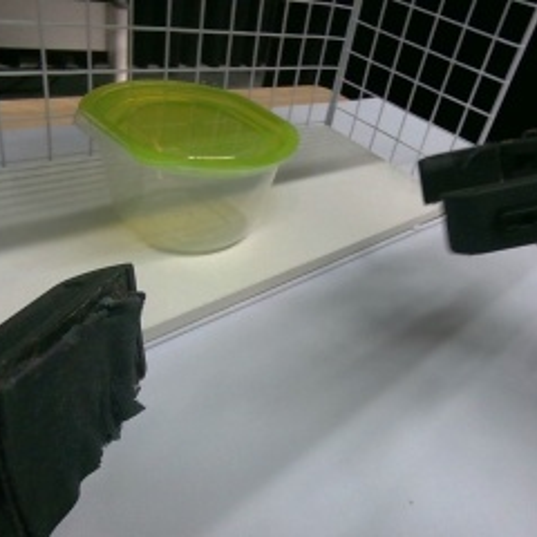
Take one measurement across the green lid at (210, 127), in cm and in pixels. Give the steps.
Actual size: about 11.1 cm
Opposite edges: (76, 117), (297, 135)
Size in the image = sqrt((297 - 76)^2 + (135 - 117)^2) = 222 px
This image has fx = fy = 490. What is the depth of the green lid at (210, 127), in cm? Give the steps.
Distance = focal length * actual size / size in the image = 490 * 11.1 / 222 = 24.5 cm
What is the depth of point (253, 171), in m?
0.234
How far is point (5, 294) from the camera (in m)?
0.208
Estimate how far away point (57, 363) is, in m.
0.064
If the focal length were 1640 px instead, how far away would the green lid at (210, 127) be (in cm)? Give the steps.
Distance = focal length * actual size / size in the image = 1640 * 11.1 / 222 = 82.0 cm
